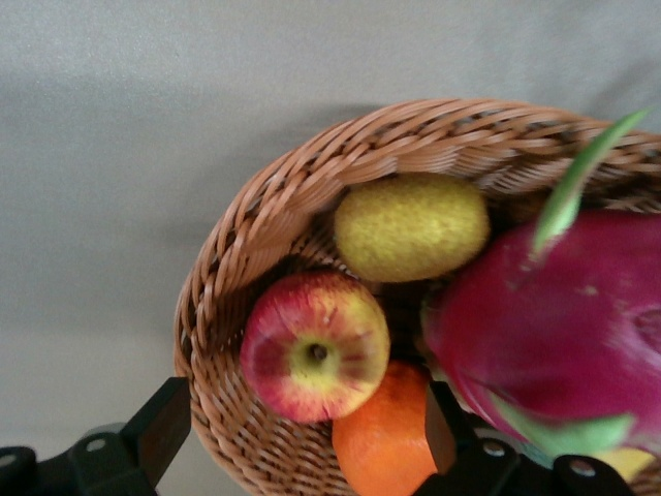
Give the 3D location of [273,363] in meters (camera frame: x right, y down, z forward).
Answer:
(-0.026, 0.048, 0.175)

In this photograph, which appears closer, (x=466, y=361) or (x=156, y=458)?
(x=156, y=458)

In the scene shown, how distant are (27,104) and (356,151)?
0.178m

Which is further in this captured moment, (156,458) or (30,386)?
(30,386)

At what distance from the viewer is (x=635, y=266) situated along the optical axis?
0.440 ft

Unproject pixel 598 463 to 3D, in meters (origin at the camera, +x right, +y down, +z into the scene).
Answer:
(0.064, 0.051, 0.096)

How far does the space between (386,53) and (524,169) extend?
0.289ft

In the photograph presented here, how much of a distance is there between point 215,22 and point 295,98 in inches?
2.02

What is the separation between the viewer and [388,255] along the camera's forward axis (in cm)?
16.3

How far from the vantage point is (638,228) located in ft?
0.467

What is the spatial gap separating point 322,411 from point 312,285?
57mm

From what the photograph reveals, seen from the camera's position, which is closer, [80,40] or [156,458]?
[156,458]

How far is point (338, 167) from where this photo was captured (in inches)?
5.97

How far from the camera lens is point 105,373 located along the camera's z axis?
264mm

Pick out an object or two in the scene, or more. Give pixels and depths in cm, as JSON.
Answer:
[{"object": "orange fruit", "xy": [387, 445], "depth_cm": 18.8}, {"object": "yellow-green fruit", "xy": [410, 226], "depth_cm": 15.8}]

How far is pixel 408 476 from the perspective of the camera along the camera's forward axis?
7.49 inches

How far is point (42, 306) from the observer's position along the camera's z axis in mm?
246

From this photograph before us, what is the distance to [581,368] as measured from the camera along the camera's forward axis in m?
0.134
